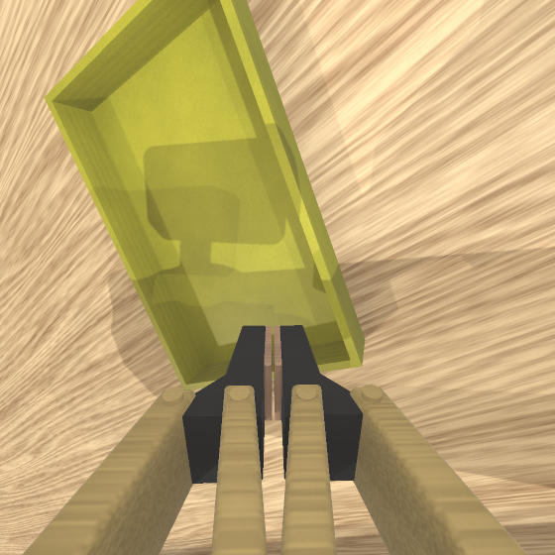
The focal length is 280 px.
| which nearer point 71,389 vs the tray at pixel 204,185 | the tray at pixel 204,185 |
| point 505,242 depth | 9.5 cm |
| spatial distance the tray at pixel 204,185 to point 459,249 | 10.7 cm |
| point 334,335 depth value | 12.4 cm |
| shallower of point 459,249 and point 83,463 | point 459,249 |
